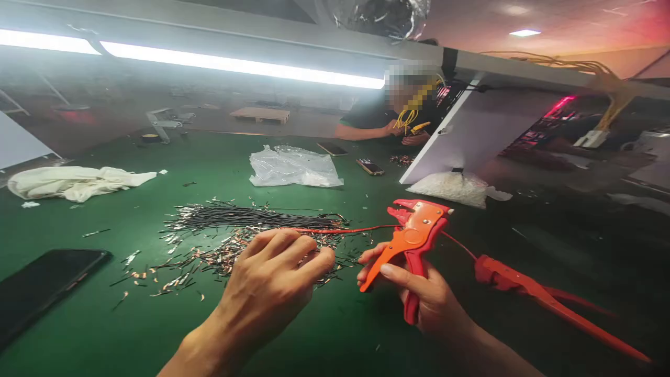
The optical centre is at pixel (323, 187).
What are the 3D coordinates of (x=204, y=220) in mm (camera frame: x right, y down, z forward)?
(-230, 86, 321)

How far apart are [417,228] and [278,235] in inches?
6.51

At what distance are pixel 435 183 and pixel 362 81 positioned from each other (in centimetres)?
38.7

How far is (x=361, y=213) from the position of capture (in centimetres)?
39.3

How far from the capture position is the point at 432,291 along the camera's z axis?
0.15m

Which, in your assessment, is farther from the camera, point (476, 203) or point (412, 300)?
point (476, 203)

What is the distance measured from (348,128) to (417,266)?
848mm

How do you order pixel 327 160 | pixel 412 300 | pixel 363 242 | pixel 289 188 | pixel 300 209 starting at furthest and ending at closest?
1. pixel 327 160
2. pixel 289 188
3. pixel 300 209
4. pixel 363 242
5. pixel 412 300

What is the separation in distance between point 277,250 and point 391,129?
80.5 cm

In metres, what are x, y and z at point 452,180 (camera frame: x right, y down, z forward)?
(0.349, -0.024, 0.446)

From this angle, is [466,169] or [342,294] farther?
[466,169]

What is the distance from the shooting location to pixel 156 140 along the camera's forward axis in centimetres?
62.1

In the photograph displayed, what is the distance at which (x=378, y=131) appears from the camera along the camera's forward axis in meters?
0.79

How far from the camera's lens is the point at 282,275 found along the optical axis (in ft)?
0.41

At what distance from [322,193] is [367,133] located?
566 millimetres

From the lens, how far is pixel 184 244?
0.28 meters

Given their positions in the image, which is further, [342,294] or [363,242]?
[363,242]

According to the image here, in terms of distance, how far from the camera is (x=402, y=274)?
0.17m

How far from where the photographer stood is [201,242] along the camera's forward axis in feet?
0.94

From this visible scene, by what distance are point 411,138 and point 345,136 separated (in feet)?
1.01

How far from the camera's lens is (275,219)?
1.088 ft

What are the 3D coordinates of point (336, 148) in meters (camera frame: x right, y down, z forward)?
(0.059, -0.239, 0.768)

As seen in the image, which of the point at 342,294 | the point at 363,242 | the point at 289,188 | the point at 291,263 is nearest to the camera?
the point at 291,263
